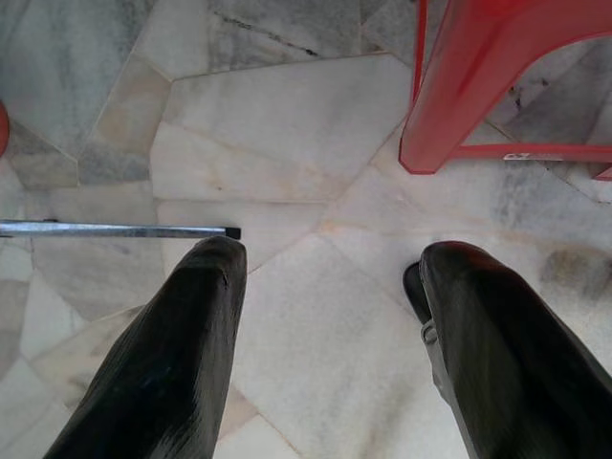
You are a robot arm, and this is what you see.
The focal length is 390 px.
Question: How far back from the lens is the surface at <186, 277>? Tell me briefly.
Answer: About 7.3 centimetres.

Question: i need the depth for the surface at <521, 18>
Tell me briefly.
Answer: I'd say 23.5 centimetres.

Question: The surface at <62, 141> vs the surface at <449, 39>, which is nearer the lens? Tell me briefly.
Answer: The surface at <449, 39>, by the look of it.

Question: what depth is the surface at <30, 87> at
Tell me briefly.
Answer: Maybe 83.2 centimetres.

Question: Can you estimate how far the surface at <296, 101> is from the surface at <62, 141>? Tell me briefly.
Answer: About 50.7 centimetres apart.

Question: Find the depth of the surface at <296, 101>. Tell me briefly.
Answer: Close to 69.3 centimetres.

